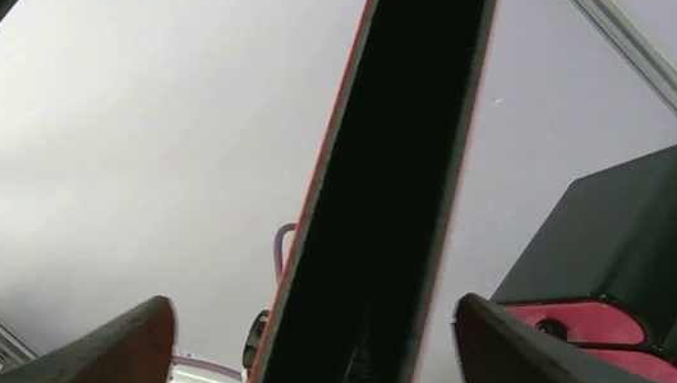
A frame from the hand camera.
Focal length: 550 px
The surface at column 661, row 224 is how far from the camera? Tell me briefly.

In camera coordinates, the surface at column 661, row 224 has a depth of 47.1 cm.

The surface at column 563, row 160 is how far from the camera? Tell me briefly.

In camera coordinates, the surface at column 563, row 160 has a depth of 88.9 cm.

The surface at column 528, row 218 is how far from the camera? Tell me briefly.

In camera coordinates, the surface at column 528, row 218 has a depth of 89.5 cm.

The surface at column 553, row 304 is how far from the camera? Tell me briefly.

In camera coordinates, the surface at column 553, row 304 has a depth of 49.1 cm.

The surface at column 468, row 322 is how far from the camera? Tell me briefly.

In camera coordinates, the surface at column 468, row 322 has a depth of 13.6 cm.

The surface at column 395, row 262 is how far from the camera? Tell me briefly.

In camera coordinates, the surface at column 395, row 262 has a depth of 10.0 cm.

